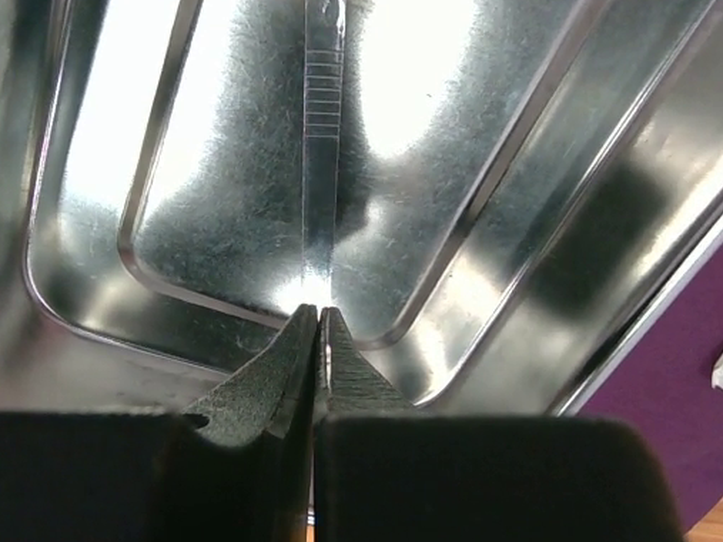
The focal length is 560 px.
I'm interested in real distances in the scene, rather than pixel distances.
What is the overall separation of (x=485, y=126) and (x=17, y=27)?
0.387 feet

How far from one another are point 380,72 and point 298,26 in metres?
0.02

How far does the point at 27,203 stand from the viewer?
0.492 feet

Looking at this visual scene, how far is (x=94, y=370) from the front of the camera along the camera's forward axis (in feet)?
0.57

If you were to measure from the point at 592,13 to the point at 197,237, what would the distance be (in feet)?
0.40

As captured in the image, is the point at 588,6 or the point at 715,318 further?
the point at 715,318

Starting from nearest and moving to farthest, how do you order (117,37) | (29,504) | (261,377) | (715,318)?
(29,504), (261,377), (117,37), (715,318)

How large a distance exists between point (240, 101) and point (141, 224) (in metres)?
0.05

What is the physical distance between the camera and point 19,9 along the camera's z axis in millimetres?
120

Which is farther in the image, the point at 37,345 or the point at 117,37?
the point at 37,345

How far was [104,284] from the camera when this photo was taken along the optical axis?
16.8 centimetres

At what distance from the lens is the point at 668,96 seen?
0.15 meters

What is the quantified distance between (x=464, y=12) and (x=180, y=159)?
83 mm

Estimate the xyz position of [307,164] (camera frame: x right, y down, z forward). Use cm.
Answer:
(-1.5, -2.9, 15.2)

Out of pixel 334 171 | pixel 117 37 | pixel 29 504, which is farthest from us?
pixel 334 171

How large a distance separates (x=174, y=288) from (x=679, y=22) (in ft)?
0.52

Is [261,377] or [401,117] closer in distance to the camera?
[261,377]

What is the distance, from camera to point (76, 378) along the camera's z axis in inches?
6.68

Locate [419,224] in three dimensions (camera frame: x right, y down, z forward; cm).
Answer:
(1.7, -1.4, 16.6)

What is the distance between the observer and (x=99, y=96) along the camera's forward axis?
5.43 inches

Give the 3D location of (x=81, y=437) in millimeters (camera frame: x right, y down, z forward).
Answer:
(-17, 10, 32)

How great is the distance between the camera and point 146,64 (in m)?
0.14

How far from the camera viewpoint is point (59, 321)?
17.1cm
